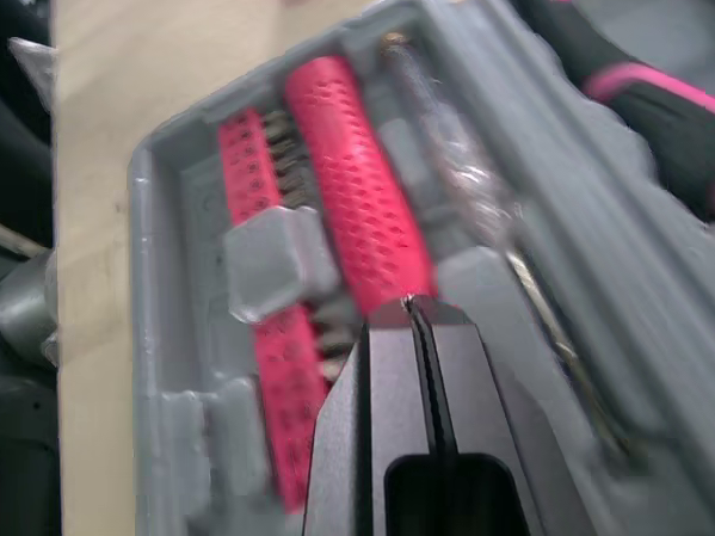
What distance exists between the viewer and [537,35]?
129 millimetres

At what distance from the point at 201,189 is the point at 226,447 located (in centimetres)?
9.2

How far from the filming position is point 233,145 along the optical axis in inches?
6.19

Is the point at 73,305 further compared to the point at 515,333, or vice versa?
the point at 73,305

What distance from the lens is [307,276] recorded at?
120mm

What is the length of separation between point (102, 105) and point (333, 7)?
12.6 cm

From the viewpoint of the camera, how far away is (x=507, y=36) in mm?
130

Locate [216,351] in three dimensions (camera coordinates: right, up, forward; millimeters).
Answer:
(-41, -24, 137)

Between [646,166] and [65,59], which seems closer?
[646,166]

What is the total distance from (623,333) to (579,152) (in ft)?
0.140

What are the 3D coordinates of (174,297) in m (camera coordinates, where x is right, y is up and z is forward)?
(-0.055, -0.009, 0.141)

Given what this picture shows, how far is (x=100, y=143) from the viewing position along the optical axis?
219mm

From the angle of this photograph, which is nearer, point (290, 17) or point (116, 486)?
point (116, 486)

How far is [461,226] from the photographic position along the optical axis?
117mm

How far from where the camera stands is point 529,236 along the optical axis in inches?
4.19

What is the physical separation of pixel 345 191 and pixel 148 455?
0.271 feet

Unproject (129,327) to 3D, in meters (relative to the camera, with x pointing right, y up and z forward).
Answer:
(-0.080, -0.021, 0.165)

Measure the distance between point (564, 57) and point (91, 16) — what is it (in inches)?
11.15

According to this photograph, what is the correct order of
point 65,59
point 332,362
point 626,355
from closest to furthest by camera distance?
point 626,355, point 332,362, point 65,59

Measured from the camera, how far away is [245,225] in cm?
13.3

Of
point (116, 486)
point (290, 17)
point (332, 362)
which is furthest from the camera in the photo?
point (290, 17)

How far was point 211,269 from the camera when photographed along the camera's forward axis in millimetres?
150

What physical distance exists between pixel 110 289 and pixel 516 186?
0.486 feet
